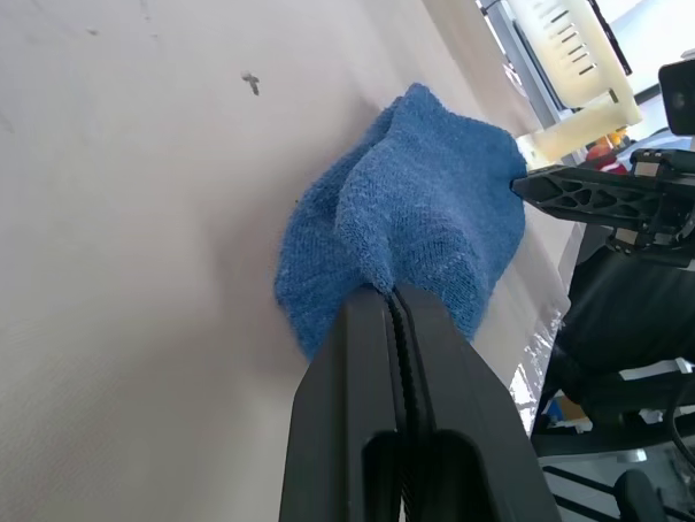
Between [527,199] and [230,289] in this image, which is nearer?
[230,289]

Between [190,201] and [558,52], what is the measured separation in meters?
0.37

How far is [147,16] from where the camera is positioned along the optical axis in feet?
0.41

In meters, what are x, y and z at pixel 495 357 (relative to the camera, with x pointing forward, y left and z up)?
(0.197, -0.064, -0.042)

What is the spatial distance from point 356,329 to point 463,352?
0.02m

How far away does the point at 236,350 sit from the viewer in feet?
0.34

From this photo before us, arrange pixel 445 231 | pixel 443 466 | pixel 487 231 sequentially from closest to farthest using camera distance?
pixel 443 466, pixel 445 231, pixel 487 231

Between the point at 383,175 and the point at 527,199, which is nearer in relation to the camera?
the point at 383,175

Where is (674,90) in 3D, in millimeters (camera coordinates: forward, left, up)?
(233, -168, 88)

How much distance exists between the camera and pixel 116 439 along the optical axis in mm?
78

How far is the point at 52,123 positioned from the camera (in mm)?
93

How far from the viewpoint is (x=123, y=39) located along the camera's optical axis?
0.12m

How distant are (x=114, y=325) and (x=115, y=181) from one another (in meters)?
0.03

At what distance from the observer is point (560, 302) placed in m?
0.30

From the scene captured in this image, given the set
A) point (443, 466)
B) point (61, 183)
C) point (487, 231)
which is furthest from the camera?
point (487, 231)

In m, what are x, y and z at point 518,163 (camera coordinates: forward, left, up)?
(0.237, -0.089, 0.051)

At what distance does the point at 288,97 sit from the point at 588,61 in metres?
0.30

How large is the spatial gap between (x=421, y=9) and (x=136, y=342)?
36.0cm

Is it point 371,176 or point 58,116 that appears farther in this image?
point 371,176

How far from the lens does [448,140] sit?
199 millimetres

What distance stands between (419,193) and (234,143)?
0.06m

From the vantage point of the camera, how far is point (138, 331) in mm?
89

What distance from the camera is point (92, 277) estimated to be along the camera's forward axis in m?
0.09
